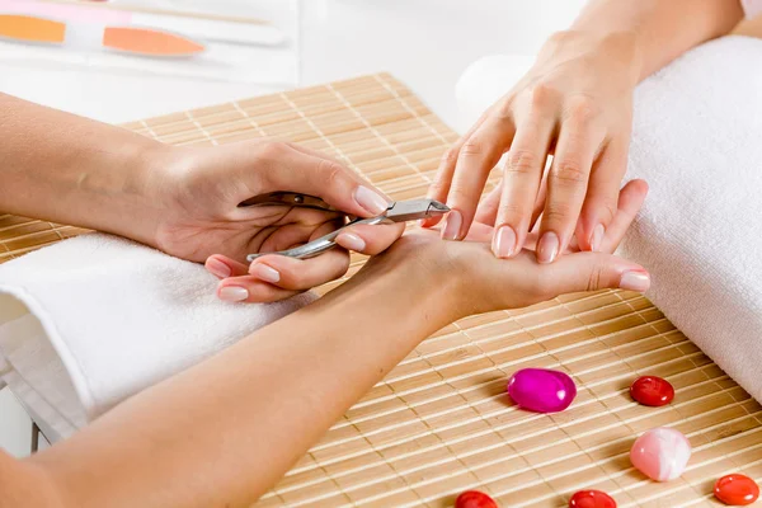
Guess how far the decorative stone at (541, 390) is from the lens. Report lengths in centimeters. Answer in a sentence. From where the picture was taken, the decorative stone at (541, 390) is about 75.9 centimeters away.
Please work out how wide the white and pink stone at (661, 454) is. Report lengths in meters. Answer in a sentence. The width of the white and pink stone at (661, 454) is 0.025 meters.
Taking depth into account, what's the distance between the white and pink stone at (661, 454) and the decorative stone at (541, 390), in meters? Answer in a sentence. distance from the white and pink stone at (661, 454) to the decorative stone at (541, 390) is roughly 0.063 meters
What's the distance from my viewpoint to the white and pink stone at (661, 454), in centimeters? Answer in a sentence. The depth of the white and pink stone at (661, 454) is 72.3 centimeters.
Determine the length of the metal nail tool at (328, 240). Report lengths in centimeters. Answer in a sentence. Along its longest axis, the metal nail tool at (328, 240) measures 9.1 centimeters.
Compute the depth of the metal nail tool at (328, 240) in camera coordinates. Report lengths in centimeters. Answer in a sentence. From where the picture was taken, the metal nail tool at (328, 240) is about 77.0 centimeters away.
